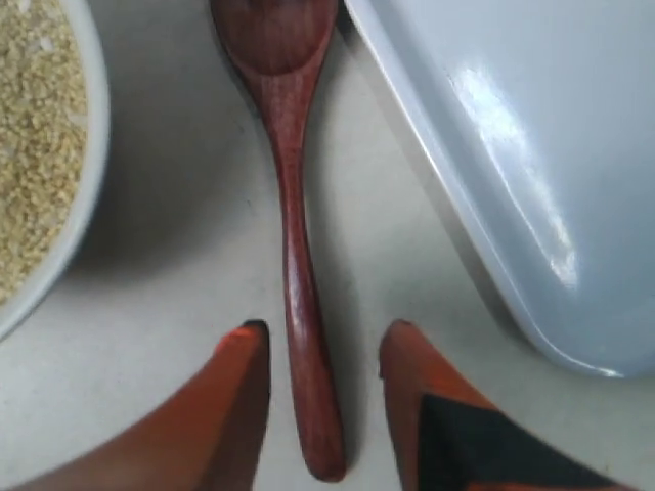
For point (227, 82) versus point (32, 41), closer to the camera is point (32, 41).
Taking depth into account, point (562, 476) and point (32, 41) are 13 centimeters apart.
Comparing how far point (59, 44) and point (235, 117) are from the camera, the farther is point (235, 117).
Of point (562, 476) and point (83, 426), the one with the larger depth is point (83, 426).
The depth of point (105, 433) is 16 centimeters.
